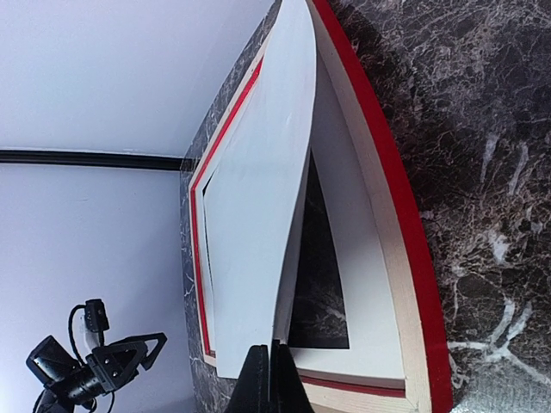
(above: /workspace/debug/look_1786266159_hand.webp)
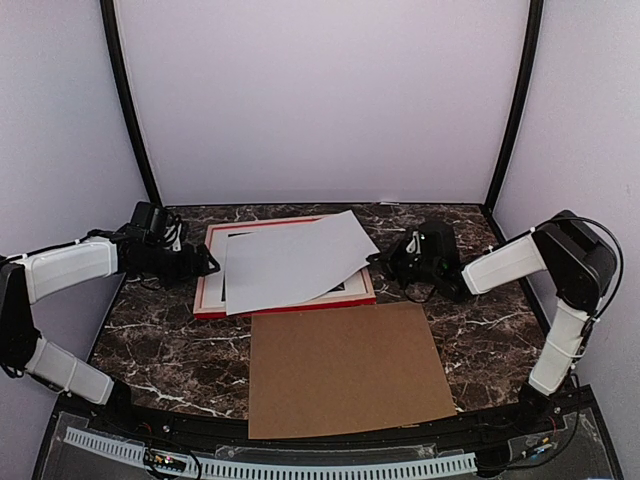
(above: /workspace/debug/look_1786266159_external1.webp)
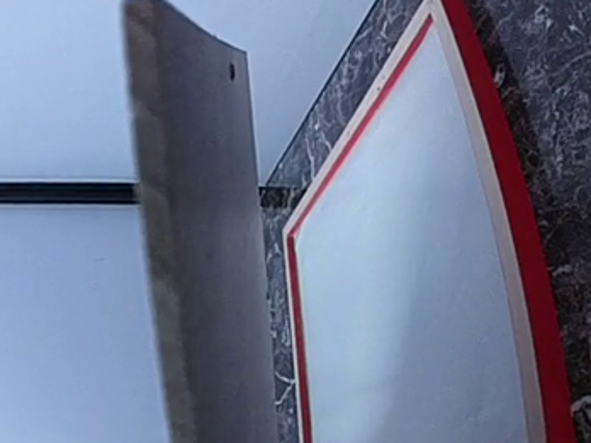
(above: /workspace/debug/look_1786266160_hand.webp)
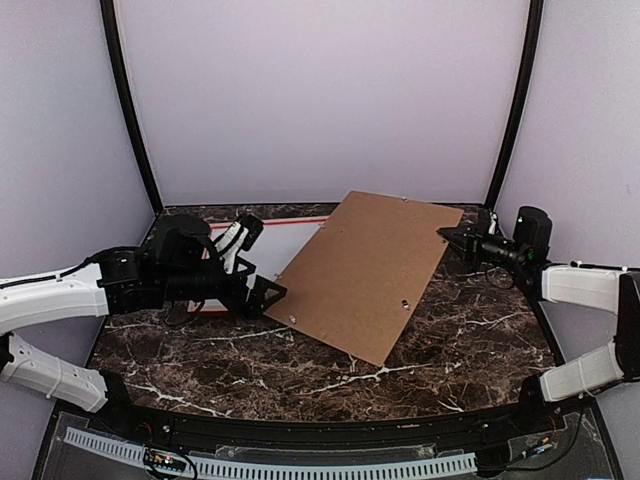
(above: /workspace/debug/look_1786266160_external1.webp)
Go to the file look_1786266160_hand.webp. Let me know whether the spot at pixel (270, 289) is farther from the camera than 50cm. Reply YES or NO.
YES
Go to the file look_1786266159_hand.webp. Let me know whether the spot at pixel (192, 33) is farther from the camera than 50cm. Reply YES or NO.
NO
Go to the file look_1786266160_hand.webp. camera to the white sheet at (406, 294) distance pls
45.3cm
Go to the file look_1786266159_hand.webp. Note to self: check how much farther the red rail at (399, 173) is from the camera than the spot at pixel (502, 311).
5.3cm
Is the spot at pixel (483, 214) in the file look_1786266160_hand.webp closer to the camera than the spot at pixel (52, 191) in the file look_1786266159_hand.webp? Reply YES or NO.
YES
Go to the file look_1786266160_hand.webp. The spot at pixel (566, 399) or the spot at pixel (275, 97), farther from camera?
the spot at pixel (275, 97)
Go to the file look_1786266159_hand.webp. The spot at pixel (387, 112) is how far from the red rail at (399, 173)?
4.2cm
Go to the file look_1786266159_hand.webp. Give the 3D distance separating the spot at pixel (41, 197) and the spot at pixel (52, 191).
3.7cm
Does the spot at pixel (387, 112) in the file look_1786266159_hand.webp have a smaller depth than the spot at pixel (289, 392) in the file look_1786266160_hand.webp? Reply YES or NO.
YES
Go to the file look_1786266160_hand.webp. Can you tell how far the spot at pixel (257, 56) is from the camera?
66.3cm
